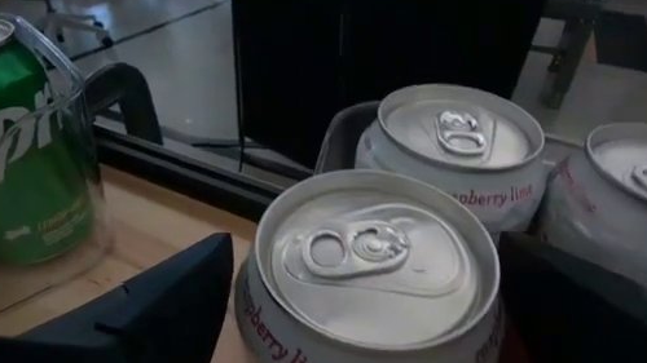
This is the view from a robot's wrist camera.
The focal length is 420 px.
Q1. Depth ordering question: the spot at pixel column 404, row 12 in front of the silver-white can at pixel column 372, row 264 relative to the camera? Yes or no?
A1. No

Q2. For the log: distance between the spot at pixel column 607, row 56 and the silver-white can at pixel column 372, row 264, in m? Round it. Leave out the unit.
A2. 3.21

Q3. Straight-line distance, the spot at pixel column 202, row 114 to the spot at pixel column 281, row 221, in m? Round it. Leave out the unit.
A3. 2.00

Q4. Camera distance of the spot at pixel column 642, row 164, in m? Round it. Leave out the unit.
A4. 0.13

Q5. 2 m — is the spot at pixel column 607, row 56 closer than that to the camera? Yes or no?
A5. No

